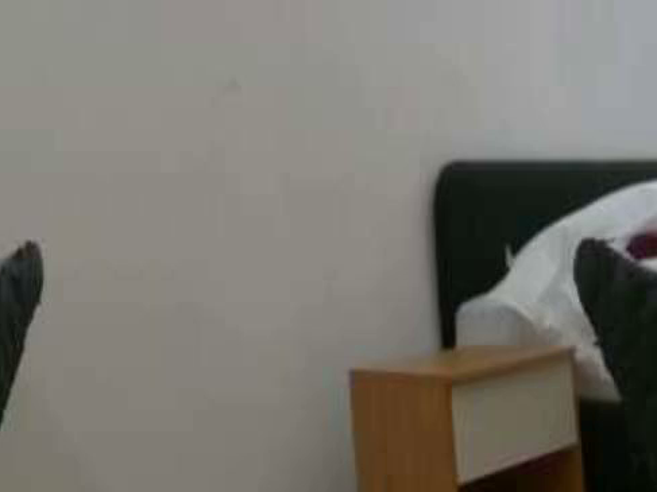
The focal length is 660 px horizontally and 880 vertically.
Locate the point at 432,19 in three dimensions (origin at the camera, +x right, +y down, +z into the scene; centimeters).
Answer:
(29.7, -50.0, 199.9)

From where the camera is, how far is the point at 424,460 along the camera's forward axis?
131.8 cm

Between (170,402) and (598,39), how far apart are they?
177.4cm

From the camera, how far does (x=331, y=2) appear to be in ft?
5.92

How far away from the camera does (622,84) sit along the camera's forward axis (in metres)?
2.46

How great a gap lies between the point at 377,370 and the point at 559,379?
0.38m

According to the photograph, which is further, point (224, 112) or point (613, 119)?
point (613, 119)

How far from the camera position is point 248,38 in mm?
1661

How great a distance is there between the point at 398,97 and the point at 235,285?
65.4 cm

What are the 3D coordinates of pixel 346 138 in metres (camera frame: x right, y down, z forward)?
(0.041, -0.219, 1.812)

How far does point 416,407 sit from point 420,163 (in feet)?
2.46

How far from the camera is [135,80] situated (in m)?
1.49

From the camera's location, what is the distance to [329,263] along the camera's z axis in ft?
5.78

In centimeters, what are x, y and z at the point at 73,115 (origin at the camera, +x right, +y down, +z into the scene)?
(-56.2, -21.7, 140.6)

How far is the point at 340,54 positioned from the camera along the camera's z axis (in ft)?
5.96

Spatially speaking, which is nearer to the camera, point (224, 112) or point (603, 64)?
point (224, 112)

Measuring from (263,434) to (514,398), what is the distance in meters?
0.60

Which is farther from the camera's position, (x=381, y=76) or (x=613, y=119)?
(x=613, y=119)

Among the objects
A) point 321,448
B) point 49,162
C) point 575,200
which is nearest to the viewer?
point 49,162

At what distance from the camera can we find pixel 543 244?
5.504ft

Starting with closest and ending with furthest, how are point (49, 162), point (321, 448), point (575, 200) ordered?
point (49, 162), point (321, 448), point (575, 200)

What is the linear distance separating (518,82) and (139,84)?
48.89 inches

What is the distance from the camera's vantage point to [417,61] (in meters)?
1.96
